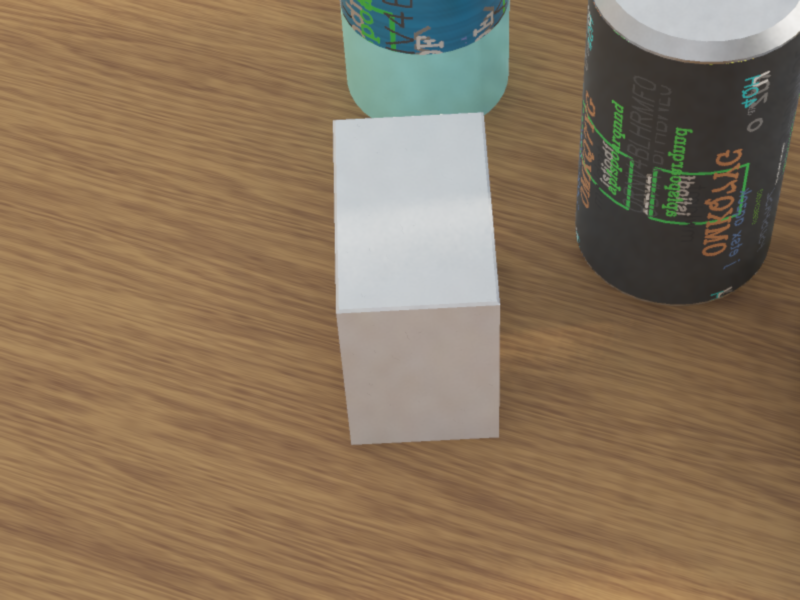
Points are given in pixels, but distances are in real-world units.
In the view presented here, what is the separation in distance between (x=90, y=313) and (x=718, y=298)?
0.210 meters

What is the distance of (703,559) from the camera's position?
54.2 cm

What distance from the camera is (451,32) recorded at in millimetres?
612

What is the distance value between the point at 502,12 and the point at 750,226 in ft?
0.397

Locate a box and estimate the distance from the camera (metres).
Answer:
(416, 278), 0.521 metres

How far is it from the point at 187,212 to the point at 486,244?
0.479 feet

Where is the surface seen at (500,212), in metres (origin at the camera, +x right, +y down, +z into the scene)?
(0.035, -0.030, 0.627)

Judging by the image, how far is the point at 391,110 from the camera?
2.118ft

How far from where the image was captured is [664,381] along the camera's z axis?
1.908ft

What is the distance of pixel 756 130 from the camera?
1.746 ft

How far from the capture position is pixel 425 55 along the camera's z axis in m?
0.619

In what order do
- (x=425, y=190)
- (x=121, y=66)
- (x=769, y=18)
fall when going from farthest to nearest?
(x=121, y=66), (x=425, y=190), (x=769, y=18)

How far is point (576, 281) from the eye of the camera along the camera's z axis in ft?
1.993

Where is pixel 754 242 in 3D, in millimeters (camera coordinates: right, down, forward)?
(114, -19, 582)

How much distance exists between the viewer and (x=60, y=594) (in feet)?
1.784

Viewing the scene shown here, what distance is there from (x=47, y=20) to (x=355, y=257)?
229 mm

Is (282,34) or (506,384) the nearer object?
(506,384)

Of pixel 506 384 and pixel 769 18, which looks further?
pixel 506 384
